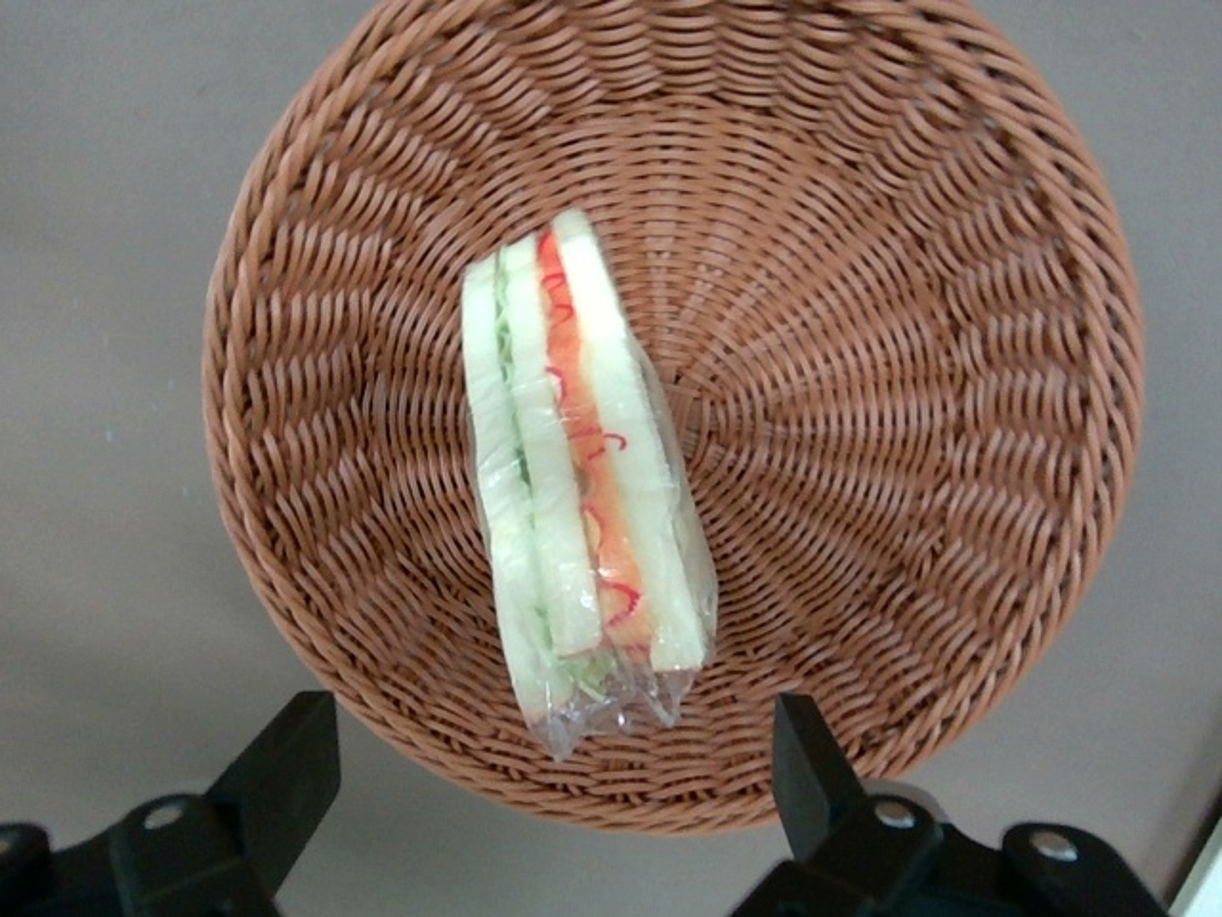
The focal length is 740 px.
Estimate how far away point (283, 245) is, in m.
0.227
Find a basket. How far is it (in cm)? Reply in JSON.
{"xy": [846, 201], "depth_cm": 24.8}
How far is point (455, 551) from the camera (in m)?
0.290
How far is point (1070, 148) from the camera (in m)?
0.201
